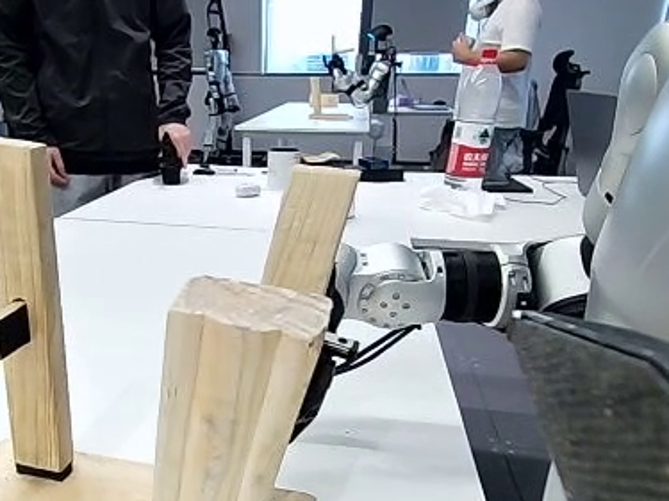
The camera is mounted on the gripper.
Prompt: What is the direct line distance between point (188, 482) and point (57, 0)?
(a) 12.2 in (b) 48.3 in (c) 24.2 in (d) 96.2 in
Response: b

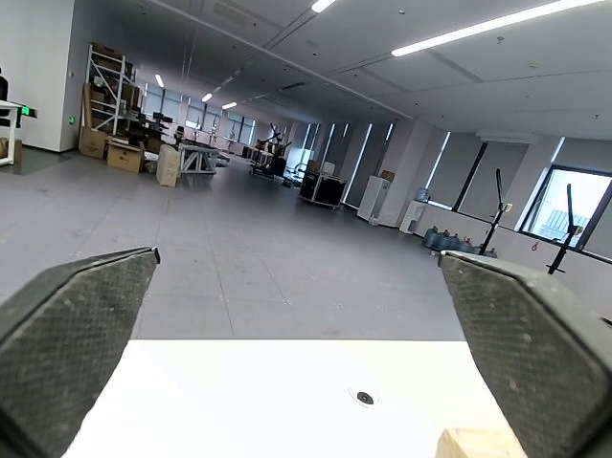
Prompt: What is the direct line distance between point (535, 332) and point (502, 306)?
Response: 0.4 in

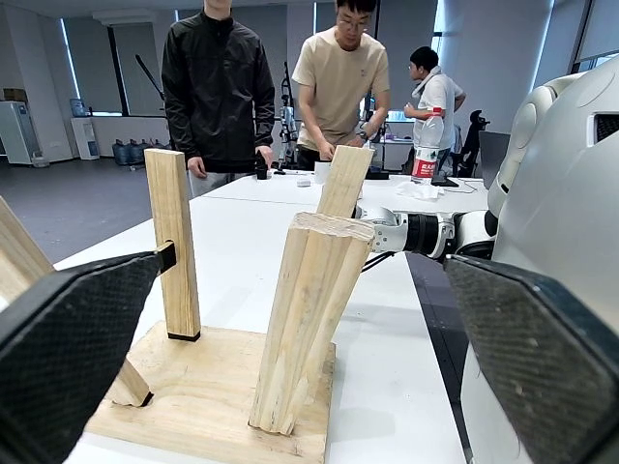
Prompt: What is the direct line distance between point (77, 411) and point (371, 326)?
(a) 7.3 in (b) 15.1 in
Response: b

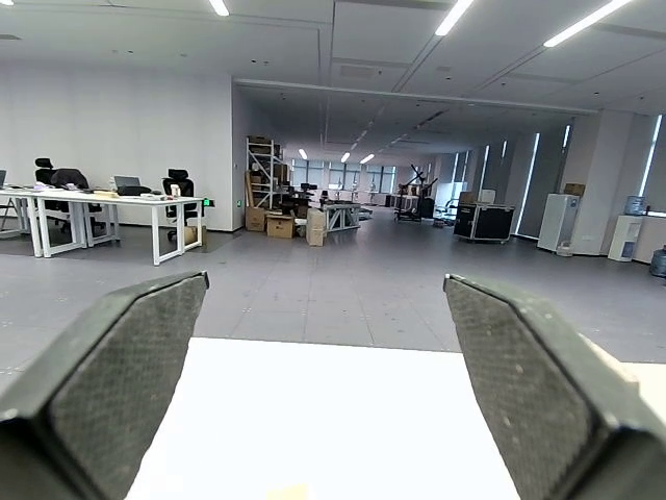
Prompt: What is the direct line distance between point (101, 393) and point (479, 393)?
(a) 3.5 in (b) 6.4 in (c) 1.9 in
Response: a

